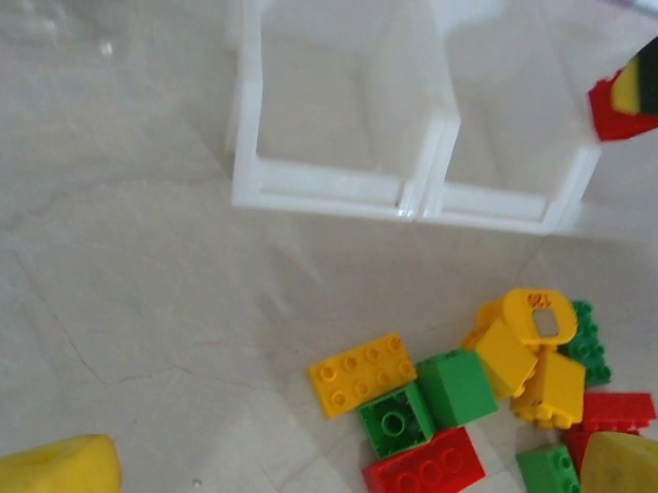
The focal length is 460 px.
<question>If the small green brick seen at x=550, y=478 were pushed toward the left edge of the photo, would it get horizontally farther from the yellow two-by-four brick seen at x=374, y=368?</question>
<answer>no</answer>
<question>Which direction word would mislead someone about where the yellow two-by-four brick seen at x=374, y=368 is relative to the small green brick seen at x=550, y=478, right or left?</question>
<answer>right</answer>
